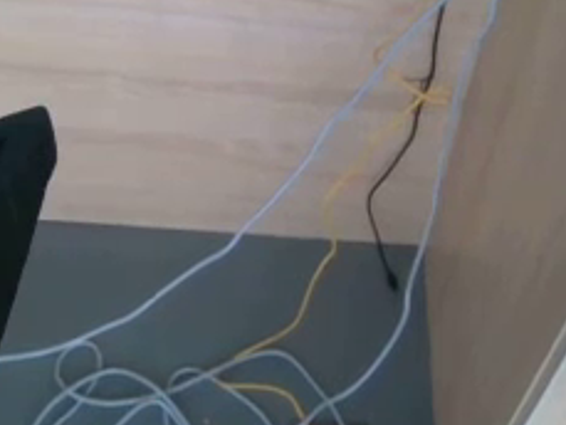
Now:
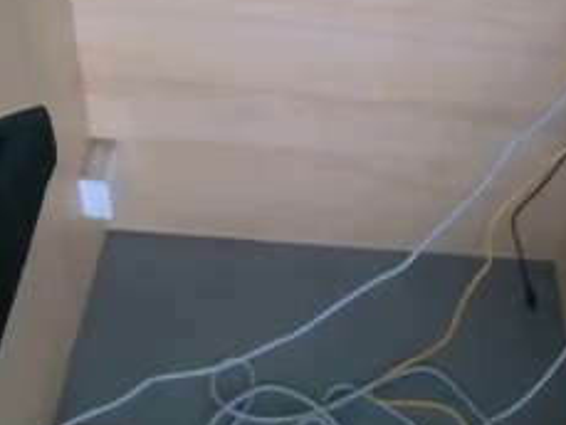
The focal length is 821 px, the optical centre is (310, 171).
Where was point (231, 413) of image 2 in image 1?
[71, 397]
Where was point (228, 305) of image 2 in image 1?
[84, 289]
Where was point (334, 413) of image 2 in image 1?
[175, 397]
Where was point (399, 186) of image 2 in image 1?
[252, 169]
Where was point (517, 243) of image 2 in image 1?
[373, 226]
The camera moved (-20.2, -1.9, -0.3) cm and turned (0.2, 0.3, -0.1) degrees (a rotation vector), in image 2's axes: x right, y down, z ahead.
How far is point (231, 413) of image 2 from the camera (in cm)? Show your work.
Match in image 1: (71, 397)
Lens distortion: small
Without the rotation = (71, 397) rotated by (-0.2, -0.3, 0.1) degrees = (66, 400)
Parallax in x = 66 - 231 = -165 px
Pixels from centre = 66 - 310 = -244 px
Depth = (focal length · move right - pixels from centre · move ahead) / parallax = (821 · (-20.2) - (-244) · (-0.3)) / (-165) = (-16584.2 - 73.2) / (-165) = -16657.4 / (-165) = 101.0 cm
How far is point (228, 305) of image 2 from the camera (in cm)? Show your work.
Match in image 1: (84, 289)
Lens distortion: small
Without the rotation = (84, 289) rotated by (-0.2, -0.3, 0.1) degrees = (79, 292)
Parallax in x = 79 - 228 = -149 px
Pixels from centre = 79 - 310 = -231 px
Depth = (focal length · move right - pixels from centre · move ahead) / parallax = (821 · (-20.2) - (-231) · (-0.3)) / (-149) = (-16584.2 - 69.3) / (-149) = -16653.5 / (-149) = 111.8 cm
